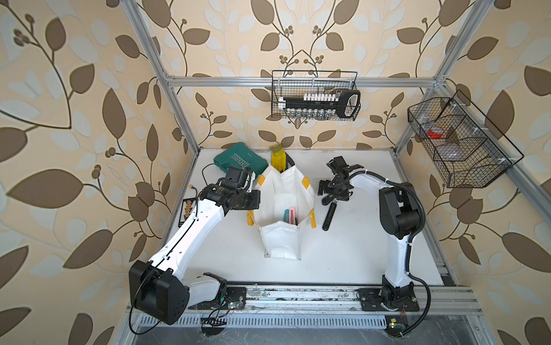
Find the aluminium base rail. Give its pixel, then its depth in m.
(463, 308), 0.746 m
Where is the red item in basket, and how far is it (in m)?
(431, 134), 0.821 m
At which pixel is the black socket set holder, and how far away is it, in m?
(322, 105), 0.860 m
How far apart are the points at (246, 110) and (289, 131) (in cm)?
25.9
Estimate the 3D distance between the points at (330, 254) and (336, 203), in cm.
23.9
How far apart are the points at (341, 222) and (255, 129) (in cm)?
65.1
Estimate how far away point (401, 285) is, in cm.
63.9
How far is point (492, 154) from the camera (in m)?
0.66
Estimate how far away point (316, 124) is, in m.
1.13
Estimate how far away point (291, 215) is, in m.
0.94
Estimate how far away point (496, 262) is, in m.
0.70
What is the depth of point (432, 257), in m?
0.84
